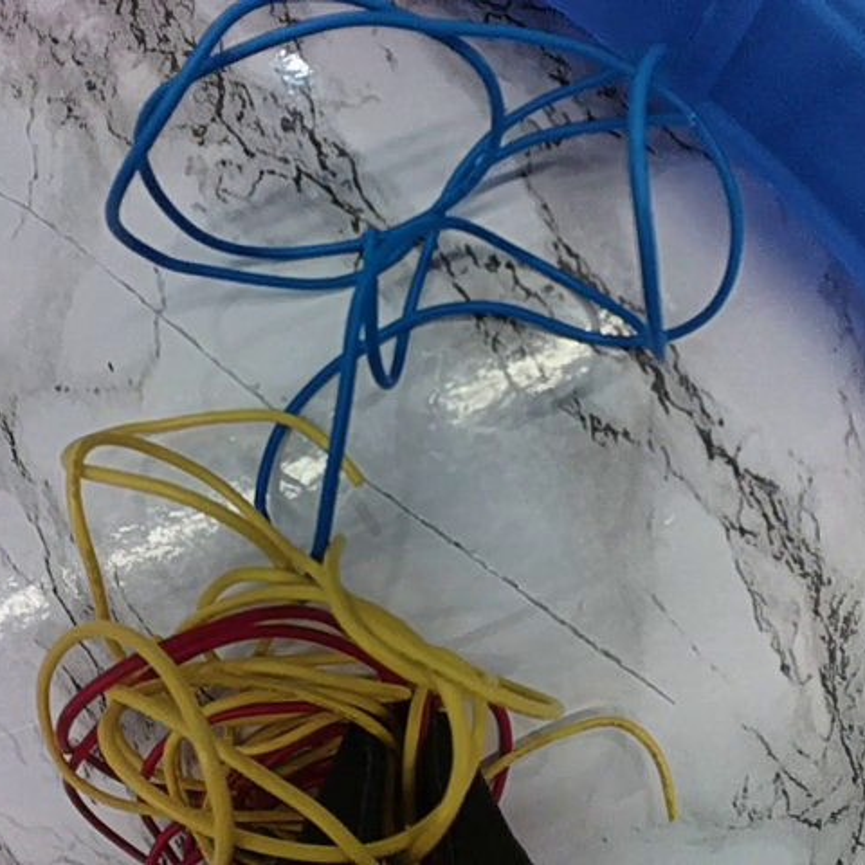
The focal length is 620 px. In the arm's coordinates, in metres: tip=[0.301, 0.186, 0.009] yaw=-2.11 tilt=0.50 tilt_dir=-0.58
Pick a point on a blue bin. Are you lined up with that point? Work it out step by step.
Blue bin: at (851, 100)
Spot straight below the gripper: (404, 742)
Error right in the image ≈ 0.056 m
Error up in the image ≈ 0.090 m
Image right, in the arm's axes = (cos(yaw), sin(yaw)) = (cos(-2.11), sin(-2.11)) = (-0.513, -0.858)
Image up, in the arm's axes = (-sin(yaw), cos(yaw)) = (0.858, -0.513)
Move = error right × image right + error up × image up = 0.056 × (-0.513, -0.858) + 0.090 × (0.858, -0.513) = (0.048, -0.094) m
Target = tip + move = (0.301, 0.186) + (0.048, -0.094) = (0.349, 0.092) m
Distance to move = √(0.048² + (-0.094)²) = 0.106 m
Lined up (within 0.02 m)? 0.106 ≥ 0.02, so no
